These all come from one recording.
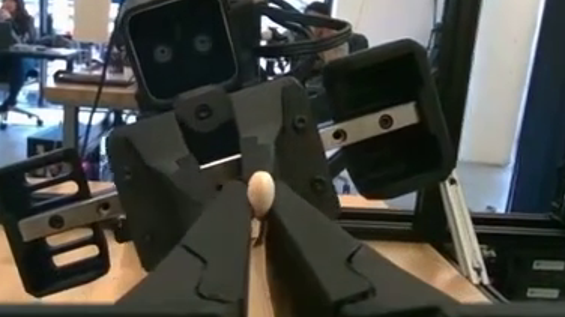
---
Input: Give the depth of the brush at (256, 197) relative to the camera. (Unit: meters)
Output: ~0.10 m
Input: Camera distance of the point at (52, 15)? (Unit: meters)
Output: ~3.53 m
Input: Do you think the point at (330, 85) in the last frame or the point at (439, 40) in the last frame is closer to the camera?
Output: the point at (330, 85) in the last frame
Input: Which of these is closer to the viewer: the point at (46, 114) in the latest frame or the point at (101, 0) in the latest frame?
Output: the point at (101, 0) in the latest frame
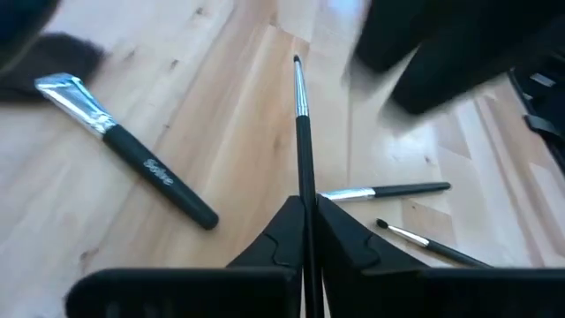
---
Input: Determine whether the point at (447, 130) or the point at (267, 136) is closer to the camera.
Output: the point at (267, 136)
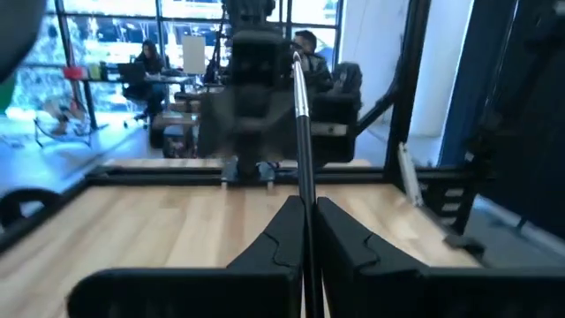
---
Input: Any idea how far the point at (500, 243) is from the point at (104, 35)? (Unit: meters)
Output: ~4.57 m
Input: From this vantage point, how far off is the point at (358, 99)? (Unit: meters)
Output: ~0.24 m
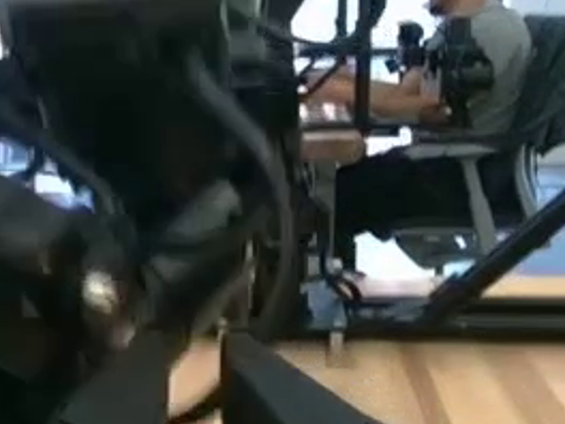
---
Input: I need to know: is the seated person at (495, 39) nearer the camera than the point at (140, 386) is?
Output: no
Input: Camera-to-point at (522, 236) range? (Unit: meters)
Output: ~0.68 m
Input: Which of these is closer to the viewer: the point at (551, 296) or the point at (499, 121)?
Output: the point at (551, 296)
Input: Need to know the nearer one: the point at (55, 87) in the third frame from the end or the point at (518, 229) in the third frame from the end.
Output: the point at (55, 87) in the third frame from the end
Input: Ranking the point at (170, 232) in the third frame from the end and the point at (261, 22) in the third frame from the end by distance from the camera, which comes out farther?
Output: the point at (261, 22) in the third frame from the end
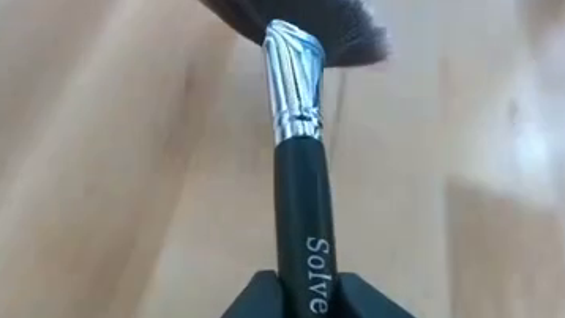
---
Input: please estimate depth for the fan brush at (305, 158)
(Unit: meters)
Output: ~0.11 m
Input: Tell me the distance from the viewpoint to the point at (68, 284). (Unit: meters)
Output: ~0.12 m
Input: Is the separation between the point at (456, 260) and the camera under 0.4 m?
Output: yes
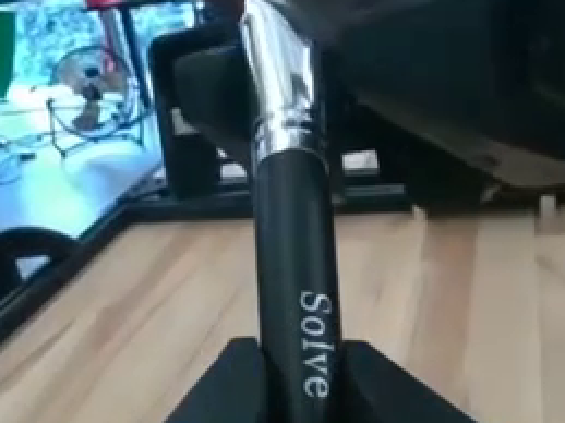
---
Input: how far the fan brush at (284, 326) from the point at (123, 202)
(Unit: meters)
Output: ~0.69 m
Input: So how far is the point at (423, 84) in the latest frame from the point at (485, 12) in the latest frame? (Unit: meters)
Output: ~0.02 m
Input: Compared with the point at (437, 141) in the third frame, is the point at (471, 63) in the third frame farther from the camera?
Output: no
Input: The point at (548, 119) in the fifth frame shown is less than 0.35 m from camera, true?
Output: yes
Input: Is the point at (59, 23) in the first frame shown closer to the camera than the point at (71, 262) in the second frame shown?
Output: no
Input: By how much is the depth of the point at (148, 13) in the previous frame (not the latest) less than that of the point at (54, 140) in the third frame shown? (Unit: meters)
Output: 3.22 m
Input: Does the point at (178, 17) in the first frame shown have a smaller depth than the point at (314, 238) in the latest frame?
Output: no
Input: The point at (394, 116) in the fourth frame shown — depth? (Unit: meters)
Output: ~2.20 m
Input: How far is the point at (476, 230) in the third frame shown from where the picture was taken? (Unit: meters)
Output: ~2.05 m
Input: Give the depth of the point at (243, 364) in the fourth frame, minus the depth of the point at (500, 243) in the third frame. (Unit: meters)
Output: -1.81 m
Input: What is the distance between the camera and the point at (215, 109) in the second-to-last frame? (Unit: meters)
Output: ~0.17 m
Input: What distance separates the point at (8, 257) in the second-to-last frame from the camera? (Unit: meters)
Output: ~0.12 m
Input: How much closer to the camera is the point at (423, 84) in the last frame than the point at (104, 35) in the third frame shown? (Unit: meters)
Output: 3.42 m
